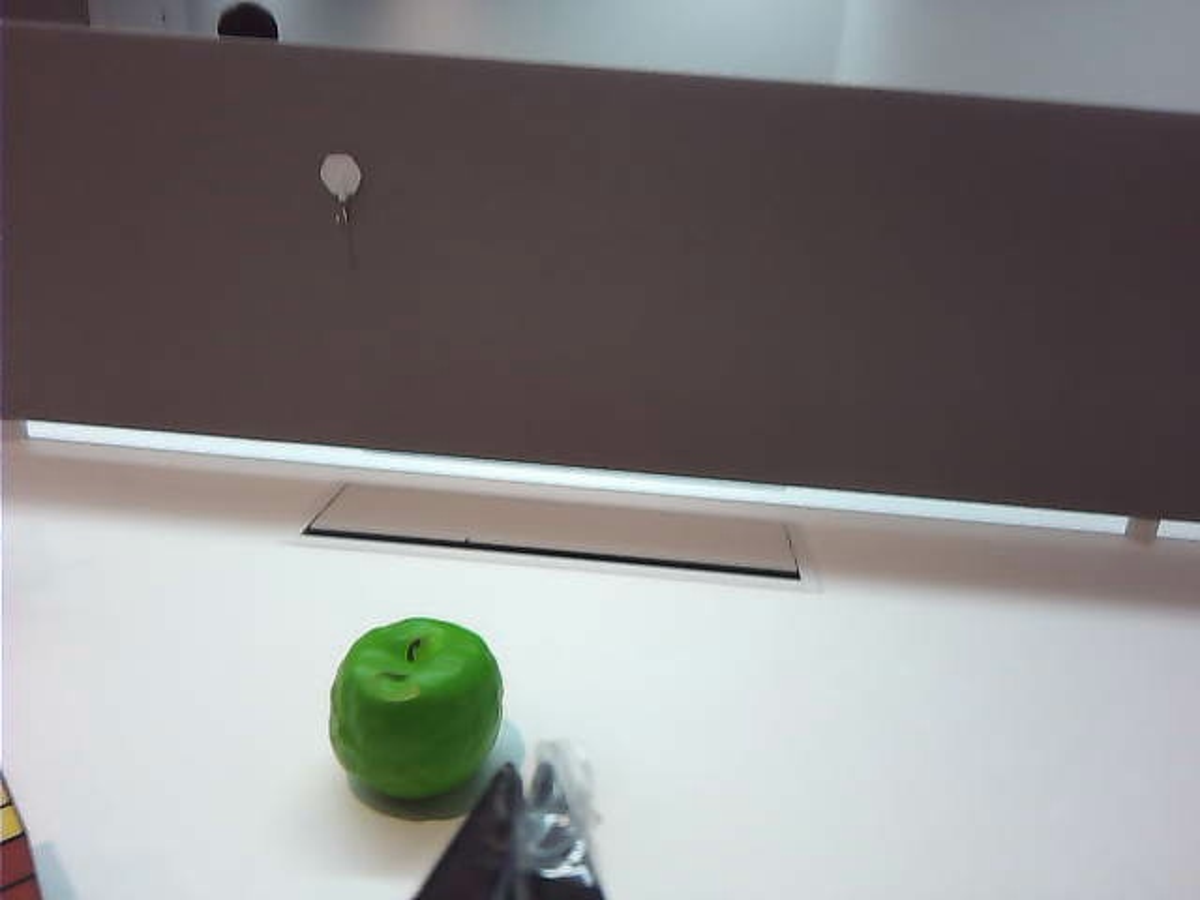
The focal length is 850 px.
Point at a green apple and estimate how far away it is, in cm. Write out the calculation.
Pixel: (419, 689)
Edges: (416, 619), (416, 797)
Size in pixels = 797 − 619 = 178 px
Actual size ≈ 7.9 cm
Depth = focal length × actual size / size in pixels = 850 × 7.9 / 178 = 37.7 cm
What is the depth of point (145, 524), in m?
0.636
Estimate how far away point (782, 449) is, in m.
0.729
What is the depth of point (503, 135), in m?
0.647
